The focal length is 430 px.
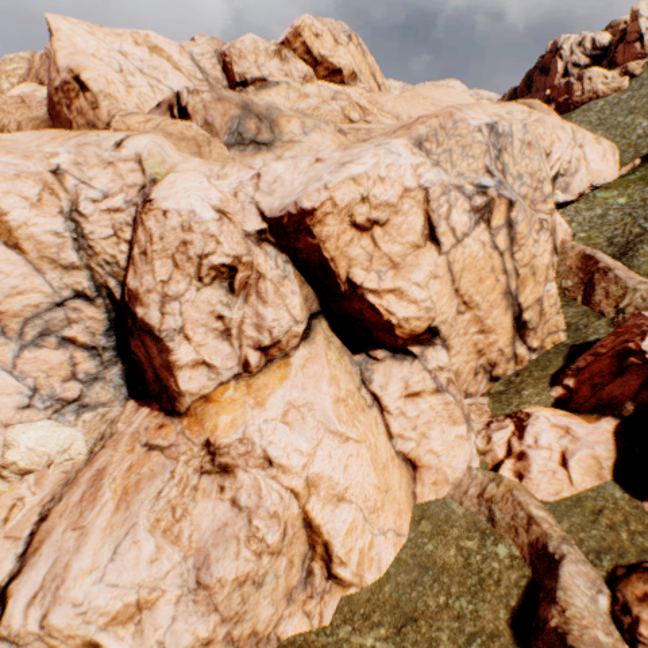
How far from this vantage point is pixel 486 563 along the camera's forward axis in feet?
54.2

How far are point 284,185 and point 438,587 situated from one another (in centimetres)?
2097

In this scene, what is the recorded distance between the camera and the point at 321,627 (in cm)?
1573

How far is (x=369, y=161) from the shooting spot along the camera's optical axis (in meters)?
20.7

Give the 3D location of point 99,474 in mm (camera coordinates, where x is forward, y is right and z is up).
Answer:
(19729, -9924, -6754)

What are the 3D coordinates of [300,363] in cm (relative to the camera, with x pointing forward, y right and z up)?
(2076, -106, -195)

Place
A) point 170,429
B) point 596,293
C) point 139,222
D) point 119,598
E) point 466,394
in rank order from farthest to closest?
point 596,293 → point 466,394 → point 139,222 → point 170,429 → point 119,598

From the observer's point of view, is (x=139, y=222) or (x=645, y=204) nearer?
(x=139, y=222)

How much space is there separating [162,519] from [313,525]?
5.81 metres

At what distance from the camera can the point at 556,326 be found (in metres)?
27.7

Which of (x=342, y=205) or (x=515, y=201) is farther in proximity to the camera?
(x=515, y=201)

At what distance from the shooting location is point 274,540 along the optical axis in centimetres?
1612

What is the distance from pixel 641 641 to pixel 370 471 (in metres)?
10.8

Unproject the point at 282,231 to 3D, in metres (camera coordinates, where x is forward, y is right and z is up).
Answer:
(21.11, -1.88, 4.36)

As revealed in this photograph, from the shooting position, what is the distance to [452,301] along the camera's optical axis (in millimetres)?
22057

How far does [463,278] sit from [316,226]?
8.23 meters

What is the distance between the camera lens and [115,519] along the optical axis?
16.9m

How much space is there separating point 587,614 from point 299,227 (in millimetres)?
18548

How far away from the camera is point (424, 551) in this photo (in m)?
17.7

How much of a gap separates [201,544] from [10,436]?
38.0 ft

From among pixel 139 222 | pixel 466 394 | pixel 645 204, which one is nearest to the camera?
pixel 139 222

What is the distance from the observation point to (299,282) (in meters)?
21.4
